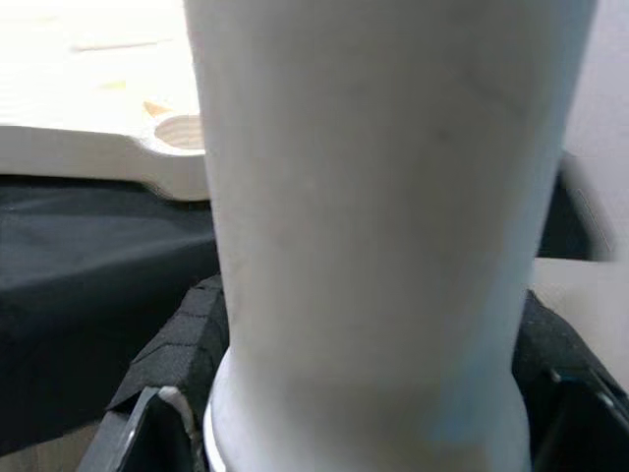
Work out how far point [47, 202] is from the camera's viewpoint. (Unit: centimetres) Roughly 26.7 cm.
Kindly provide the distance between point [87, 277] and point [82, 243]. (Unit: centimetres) Estimated: 3.2 cm.
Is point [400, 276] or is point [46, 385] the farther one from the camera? Point [46, 385] is farther.
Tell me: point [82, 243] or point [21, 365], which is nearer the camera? Point [21, 365] is the nearer one.
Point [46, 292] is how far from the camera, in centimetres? Maybe 21.6 cm.
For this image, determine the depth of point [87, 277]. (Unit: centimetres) It's 22.7 cm away.
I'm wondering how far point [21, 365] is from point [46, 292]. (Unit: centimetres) They're about 3.9 cm apart.
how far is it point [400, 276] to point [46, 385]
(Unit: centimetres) Just about 24.7 cm.
